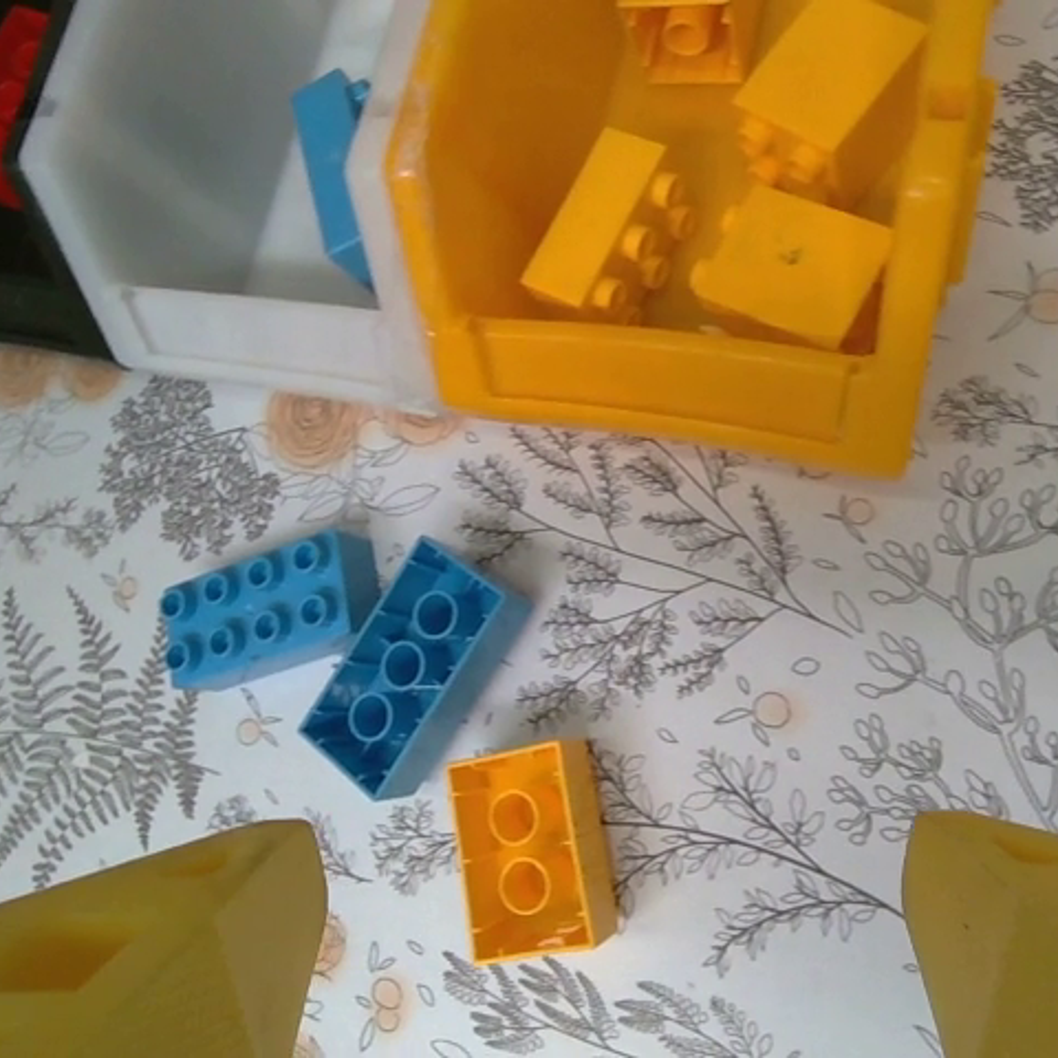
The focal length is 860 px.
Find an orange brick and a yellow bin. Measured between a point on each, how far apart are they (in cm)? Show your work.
Orange brick: at (527, 849), depth ≈ 20.8 cm
Yellow bin: at (662, 375), depth ≈ 20.1 cm
Gap across the image ≈ 11.8 cm
Depth gap = 20.8 - 20.1 = 0.7 cm
Straight-line distance = √(gap across the image² + depth gap²) = √(11.8² + 0.7²) = 11.8 cm
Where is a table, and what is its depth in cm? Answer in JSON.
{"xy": [1039, 549], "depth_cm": 20.4}
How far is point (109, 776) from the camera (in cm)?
27.8
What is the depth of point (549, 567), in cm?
24.4
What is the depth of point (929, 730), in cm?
20.3
